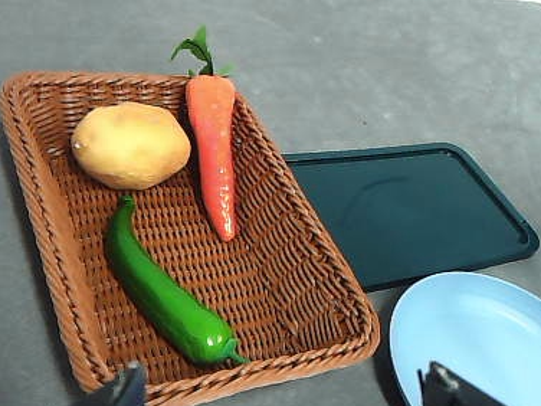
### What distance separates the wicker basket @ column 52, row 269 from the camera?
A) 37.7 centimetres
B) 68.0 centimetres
A

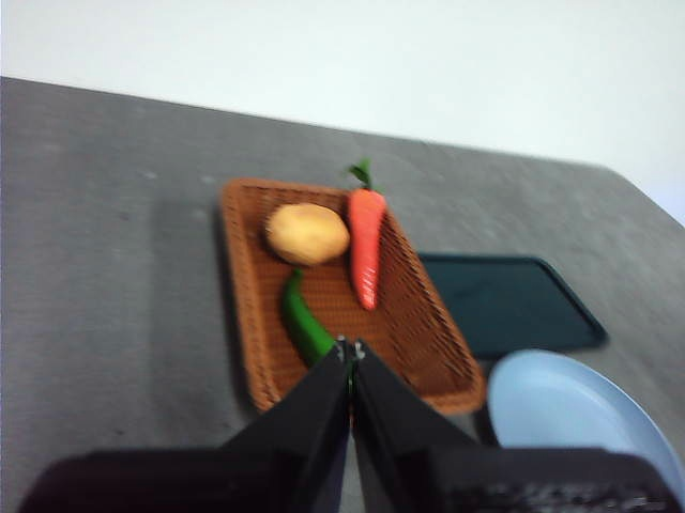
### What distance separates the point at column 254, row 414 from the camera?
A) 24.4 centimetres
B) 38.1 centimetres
B

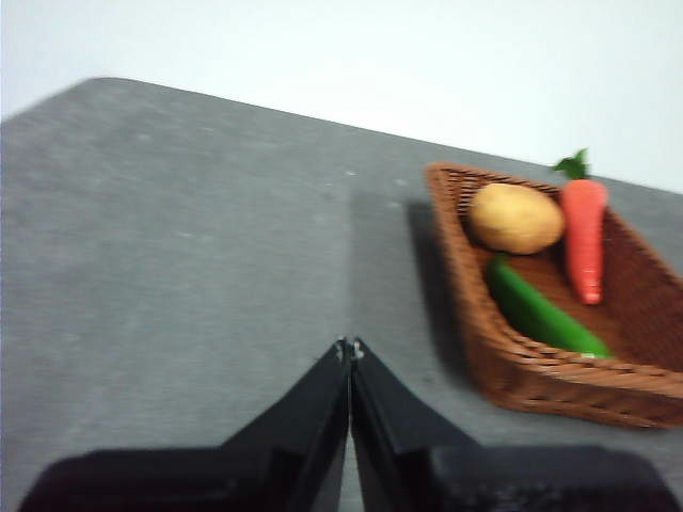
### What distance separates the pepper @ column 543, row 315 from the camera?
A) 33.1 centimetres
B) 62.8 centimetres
A

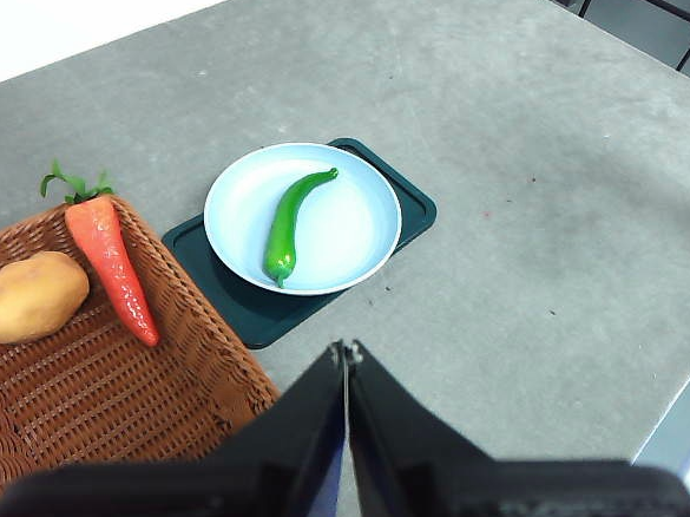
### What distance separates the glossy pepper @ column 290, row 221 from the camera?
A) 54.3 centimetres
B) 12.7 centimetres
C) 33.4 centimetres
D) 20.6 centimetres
A

